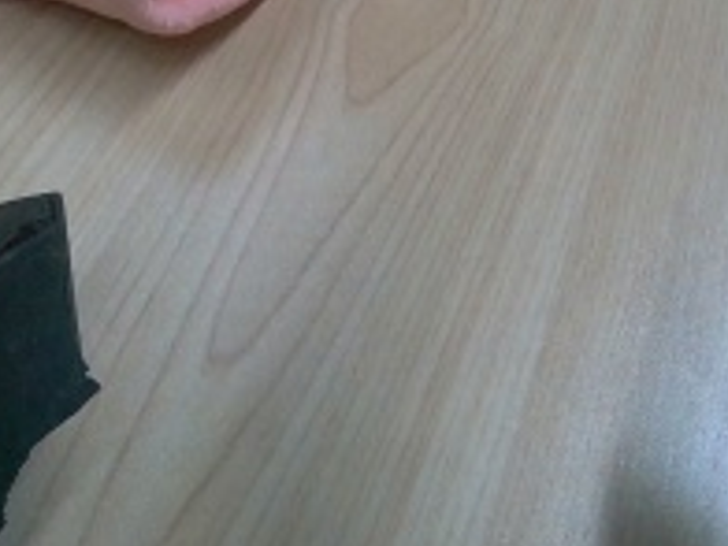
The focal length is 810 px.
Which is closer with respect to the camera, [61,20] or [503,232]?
[503,232]

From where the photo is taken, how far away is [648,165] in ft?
0.486

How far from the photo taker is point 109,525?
0.118 metres

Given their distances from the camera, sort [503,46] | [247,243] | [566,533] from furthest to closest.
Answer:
[503,46] → [247,243] → [566,533]

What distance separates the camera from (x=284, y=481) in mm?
120

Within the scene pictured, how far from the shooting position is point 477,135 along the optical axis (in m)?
0.153

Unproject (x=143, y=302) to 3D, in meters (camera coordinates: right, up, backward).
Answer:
(-0.037, -0.005, -0.136)

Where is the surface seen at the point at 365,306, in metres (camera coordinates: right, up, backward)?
(0.000, -0.005, -0.134)

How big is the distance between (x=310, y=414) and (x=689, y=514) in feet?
0.185

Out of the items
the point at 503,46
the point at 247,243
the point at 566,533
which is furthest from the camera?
the point at 503,46

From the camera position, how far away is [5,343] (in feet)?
0.263

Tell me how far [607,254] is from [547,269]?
1.1cm

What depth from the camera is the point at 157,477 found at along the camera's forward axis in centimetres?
12.1

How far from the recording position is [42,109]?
6.23 inches

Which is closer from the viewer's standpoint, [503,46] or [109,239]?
[109,239]

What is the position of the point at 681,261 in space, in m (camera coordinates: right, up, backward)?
(0.054, 0.002, -0.137)

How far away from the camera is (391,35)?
167mm

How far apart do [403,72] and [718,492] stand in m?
0.095

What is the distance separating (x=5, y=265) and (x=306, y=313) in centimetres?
6.0

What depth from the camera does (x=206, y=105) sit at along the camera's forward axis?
158 mm

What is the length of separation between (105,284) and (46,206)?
51 mm
